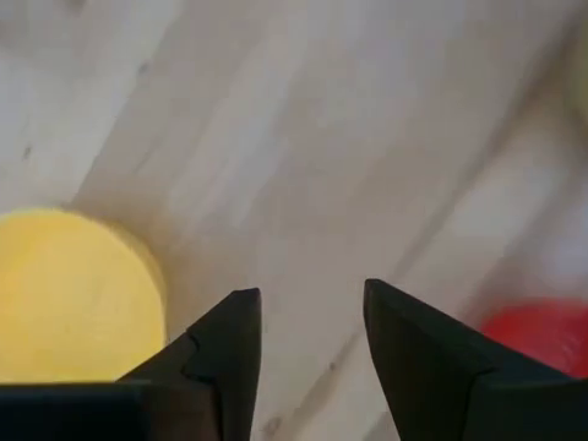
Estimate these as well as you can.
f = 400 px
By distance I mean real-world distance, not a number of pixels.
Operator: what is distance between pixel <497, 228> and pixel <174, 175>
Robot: 0.191 metres
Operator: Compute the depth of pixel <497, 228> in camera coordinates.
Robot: 0.237 metres
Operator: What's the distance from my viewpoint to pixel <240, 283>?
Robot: 0.239 metres
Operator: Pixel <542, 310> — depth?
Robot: 0.241 metres
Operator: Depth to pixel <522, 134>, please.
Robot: 0.228 metres
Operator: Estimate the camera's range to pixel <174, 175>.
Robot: 0.228 metres
